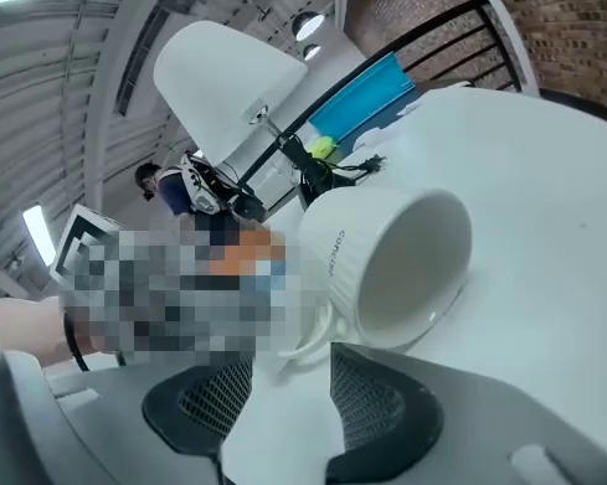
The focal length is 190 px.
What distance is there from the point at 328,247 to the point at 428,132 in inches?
12.59

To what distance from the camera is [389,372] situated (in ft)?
0.20

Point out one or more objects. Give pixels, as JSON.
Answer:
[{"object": "ribbed white mug", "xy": [389, 266]}]

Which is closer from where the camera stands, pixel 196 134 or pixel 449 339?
pixel 449 339

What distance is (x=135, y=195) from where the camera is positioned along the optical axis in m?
3.21

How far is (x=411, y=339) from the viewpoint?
0.10 meters

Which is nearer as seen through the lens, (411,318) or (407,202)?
(407,202)

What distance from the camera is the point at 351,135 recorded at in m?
0.64

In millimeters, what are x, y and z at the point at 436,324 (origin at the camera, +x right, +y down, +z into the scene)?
(89, 53, 104)

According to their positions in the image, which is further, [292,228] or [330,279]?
[292,228]

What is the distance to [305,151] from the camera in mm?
313

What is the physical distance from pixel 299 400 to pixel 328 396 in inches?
1.16

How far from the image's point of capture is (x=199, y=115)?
0.20 meters

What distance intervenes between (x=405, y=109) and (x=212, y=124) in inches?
19.46

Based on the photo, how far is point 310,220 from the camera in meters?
0.14

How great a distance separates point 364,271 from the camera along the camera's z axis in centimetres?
7.3

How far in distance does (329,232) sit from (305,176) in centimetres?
25.7

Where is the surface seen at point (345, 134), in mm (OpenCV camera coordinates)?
(173, -434, 697)
